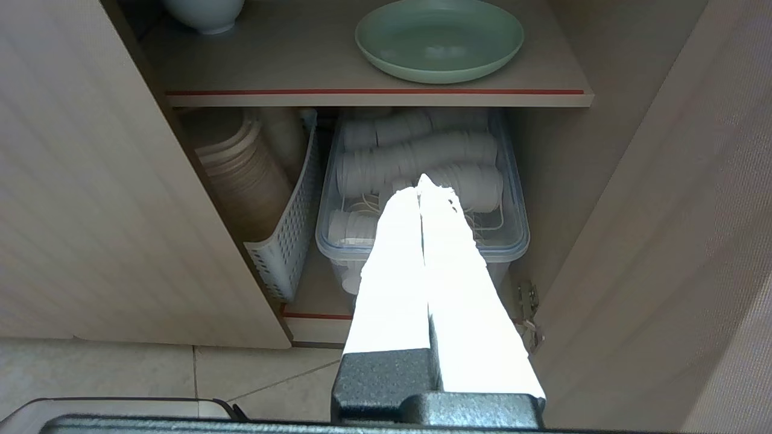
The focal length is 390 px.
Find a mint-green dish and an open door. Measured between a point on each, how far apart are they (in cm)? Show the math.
Mint-green dish: pixel (439, 38), depth ~ 52.2 cm
Open door: pixel (675, 241), depth ~ 29.6 cm
Gap across the image ~ 30.3 cm
Depth gap = 52.2 - 29.6 = 22.6 cm
Distance = sqrt(gap across the image**2 + depth gap**2) = sqrt(30.3**2 + 22.6**2) = 37.8 cm
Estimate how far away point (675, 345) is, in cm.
30.4
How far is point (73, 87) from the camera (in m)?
0.30
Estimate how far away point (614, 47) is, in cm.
38.5
